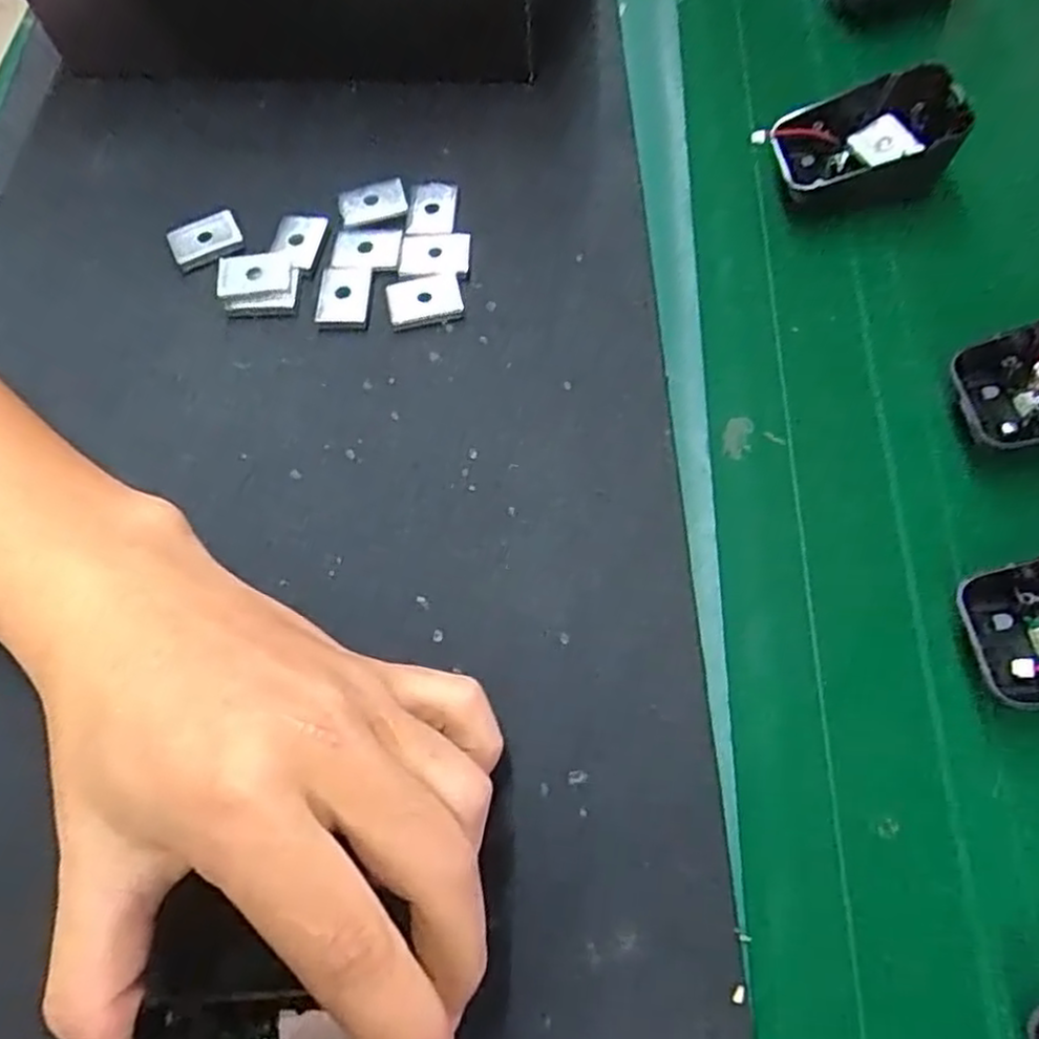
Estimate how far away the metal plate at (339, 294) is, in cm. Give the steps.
Edges: (343, 268), (343, 328)
Real span ≈ 2.4 cm
Span in pixels = 328 - 268 = 60 px
Focal length ≈ 780 px
Depth = focal length · real span / span in pixels = 780 · 2.4 / 60 = 31.2 cm
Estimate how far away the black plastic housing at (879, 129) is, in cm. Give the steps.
Edges: (780, 185), (973, 111)
Real span ≈ 8.5 cm
Span in pixels = √((973 - 780)² + (185 - 111)²) = 207 px
Depth = focal length · real span / span in pixels = 780 · 8.5 / 207 = 32.0 cm
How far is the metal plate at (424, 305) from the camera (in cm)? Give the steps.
Edges: (387, 307), (461, 295)
Real span ≈ 3.0 cm
Span in pixels = √((461 - 387)² + (307 - 295)²) = 75 px
Depth = focal length · real span / span in pixels = 780 · 3.0 / 75 = 31.2 cm
